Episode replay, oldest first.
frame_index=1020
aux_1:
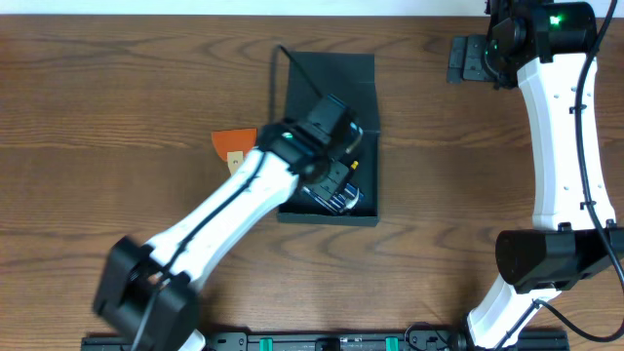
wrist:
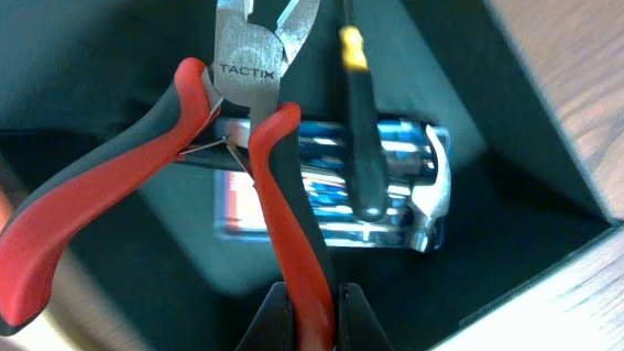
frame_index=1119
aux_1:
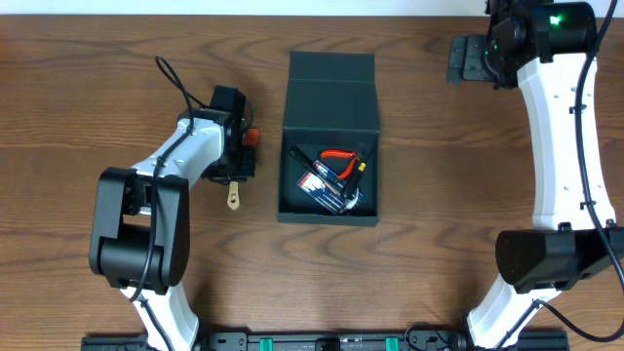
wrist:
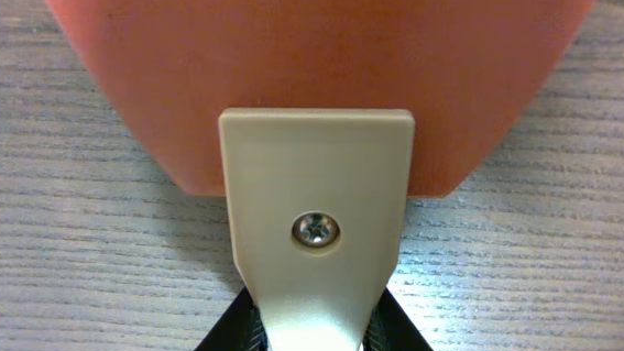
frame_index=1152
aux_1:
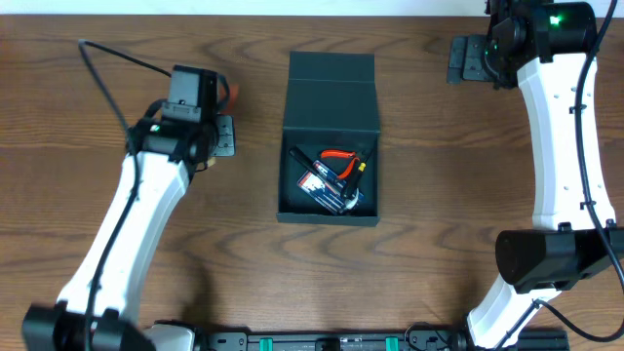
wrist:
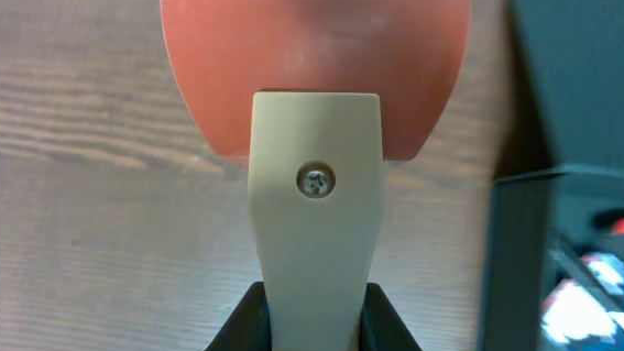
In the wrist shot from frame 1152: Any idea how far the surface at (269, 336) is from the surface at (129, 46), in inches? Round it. Straight line: 11 inches.
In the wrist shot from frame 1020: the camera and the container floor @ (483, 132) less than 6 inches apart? No.
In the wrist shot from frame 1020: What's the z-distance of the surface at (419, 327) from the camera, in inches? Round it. Roughly 7 inches.
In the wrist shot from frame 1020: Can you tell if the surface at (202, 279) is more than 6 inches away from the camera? Yes.
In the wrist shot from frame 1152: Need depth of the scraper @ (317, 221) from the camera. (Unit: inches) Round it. Around 3 inches.
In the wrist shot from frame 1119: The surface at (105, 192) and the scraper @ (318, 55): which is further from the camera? It's the surface at (105, 192).
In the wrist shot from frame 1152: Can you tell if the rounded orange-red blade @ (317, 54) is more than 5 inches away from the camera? No.
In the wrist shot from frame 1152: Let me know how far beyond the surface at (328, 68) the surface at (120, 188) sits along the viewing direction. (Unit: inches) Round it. 8 inches farther.
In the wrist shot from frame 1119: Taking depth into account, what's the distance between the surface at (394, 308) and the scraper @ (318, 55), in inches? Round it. My estimate is 2 inches.
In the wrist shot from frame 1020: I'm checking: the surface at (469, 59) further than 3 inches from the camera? Yes.
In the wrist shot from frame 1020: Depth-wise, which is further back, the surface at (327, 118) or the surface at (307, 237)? It would be the surface at (327, 118).
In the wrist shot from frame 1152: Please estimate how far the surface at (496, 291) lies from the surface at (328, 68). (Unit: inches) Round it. Approximately 9 inches.
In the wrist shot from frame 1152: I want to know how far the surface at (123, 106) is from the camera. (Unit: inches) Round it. The surface at (123, 106) sits about 11 inches away.
